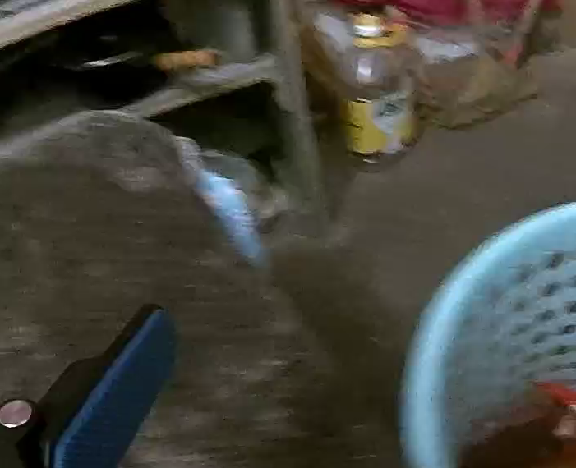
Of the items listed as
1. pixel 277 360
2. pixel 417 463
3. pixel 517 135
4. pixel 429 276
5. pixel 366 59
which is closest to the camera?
pixel 417 463

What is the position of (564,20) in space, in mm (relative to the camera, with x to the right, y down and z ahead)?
(874, -680, 1350)

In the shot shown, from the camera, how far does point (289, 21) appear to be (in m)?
0.719

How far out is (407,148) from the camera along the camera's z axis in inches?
45.33

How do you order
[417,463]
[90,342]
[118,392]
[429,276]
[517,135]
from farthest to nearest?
[517,135]
[429,276]
[90,342]
[417,463]
[118,392]

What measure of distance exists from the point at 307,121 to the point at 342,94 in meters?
0.246

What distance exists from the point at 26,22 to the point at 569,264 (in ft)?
2.299

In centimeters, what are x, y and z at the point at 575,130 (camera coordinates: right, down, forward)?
(71.6, -25.0, 110.7)

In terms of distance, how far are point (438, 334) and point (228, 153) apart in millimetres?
820

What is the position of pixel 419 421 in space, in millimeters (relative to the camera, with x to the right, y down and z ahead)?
(47, 73, 180)

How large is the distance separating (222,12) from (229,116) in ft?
0.975

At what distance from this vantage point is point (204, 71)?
79.3 centimetres

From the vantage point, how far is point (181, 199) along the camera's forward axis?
341 millimetres

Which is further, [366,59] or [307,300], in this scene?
[366,59]

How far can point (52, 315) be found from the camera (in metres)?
0.268

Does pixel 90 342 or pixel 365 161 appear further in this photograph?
pixel 365 161

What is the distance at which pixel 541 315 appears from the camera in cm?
28.5

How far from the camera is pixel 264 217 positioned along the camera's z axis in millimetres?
1039

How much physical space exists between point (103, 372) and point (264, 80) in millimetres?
759

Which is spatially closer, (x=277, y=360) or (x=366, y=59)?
(x=277, y=360)

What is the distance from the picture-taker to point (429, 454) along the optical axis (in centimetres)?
16.9

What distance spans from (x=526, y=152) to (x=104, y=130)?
984 mm

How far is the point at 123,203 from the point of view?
12.90 inches
